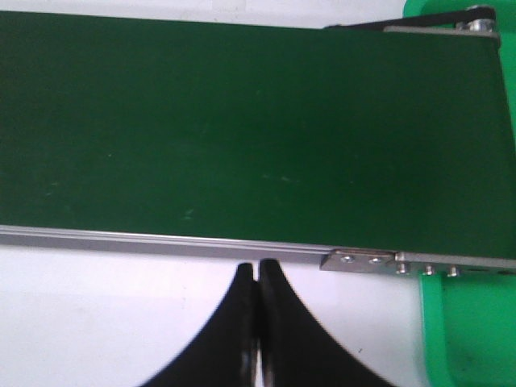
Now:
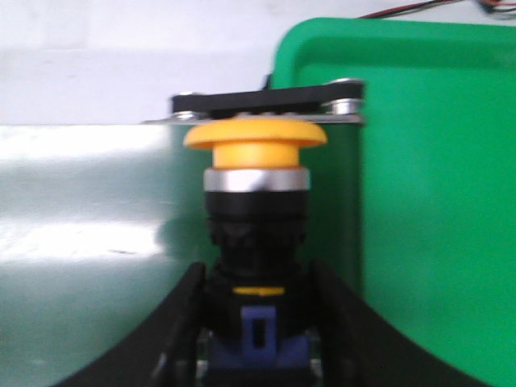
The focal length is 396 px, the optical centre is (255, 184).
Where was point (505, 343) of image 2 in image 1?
out of view
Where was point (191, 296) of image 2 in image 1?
on the gripper
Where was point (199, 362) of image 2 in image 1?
on the gripper
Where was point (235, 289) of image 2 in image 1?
moved
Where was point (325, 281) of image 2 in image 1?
on the gripper
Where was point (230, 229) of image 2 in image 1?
moved
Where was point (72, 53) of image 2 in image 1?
[244, 14]
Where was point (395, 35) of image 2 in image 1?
out of view
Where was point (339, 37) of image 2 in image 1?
out of view
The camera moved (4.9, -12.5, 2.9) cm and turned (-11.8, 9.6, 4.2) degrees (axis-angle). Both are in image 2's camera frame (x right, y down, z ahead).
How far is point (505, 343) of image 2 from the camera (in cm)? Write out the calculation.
Match in image 1: out of view, so can't triangulate
Estimated depth ≈ 30.3 cm
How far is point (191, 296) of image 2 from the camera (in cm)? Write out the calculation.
Match in image 1: it moves with the camera, so can't triangulate
Estimated depth ≈ 9.2 cm
